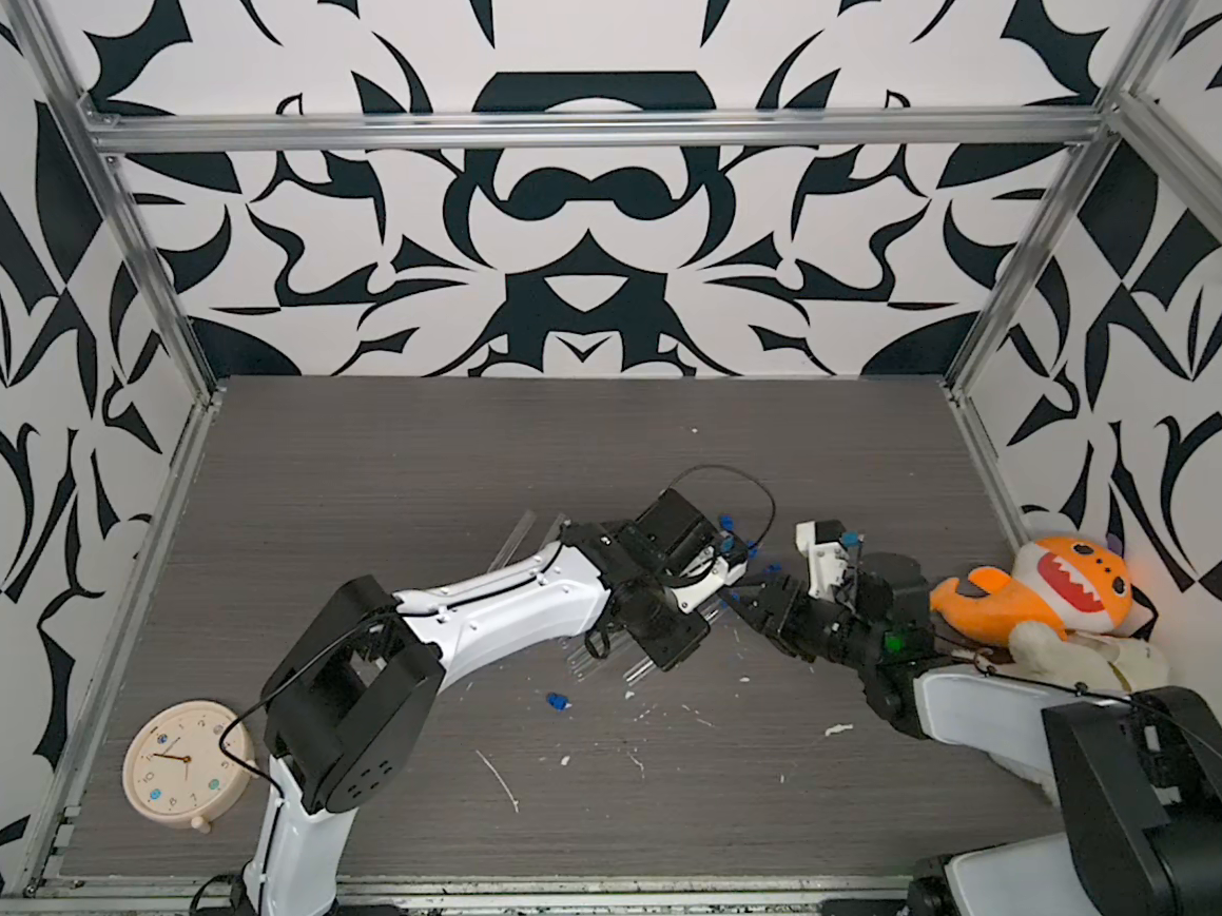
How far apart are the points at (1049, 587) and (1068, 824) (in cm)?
51.1
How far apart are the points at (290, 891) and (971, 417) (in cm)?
116.7
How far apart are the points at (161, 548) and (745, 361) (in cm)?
90.7
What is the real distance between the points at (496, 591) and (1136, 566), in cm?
80.9
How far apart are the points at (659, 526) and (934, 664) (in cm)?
26.8
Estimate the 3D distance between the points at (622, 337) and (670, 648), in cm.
58.9
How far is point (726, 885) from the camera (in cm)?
80.6
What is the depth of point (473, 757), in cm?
87.5
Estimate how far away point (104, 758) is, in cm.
87.8
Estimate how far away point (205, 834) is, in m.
0.81
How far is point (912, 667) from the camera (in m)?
0.70
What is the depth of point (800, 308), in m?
1.21
